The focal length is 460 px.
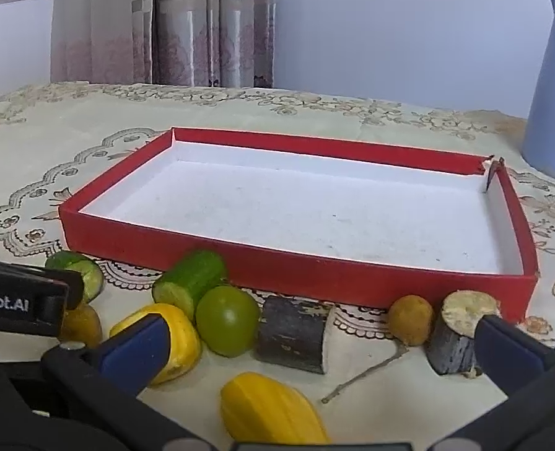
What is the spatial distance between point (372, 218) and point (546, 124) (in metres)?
0.273

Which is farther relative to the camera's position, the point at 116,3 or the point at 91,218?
the point at 116,3

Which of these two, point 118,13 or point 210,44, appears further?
point 210,44

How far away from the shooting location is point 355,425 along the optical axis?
7.80 inches

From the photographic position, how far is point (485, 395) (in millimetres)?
209

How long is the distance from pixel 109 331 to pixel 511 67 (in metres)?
1.194

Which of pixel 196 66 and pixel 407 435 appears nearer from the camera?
pixel 407 435

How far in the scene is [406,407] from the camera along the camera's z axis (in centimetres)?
20.6

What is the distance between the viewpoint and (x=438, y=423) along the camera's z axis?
196 mm

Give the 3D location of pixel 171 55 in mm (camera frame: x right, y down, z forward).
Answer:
(-265, -409, 1051)

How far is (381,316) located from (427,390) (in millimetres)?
62

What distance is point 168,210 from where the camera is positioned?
37.4 cm

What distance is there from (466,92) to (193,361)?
1.186m

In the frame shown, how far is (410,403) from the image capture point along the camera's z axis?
0.208 metres

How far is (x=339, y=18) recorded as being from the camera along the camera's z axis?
1.286 m

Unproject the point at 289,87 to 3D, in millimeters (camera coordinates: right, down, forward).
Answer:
(35, -453, 1469)

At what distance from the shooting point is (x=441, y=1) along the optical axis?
1.099 meters

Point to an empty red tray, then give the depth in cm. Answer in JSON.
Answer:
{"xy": [274, 269], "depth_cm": 27.0}
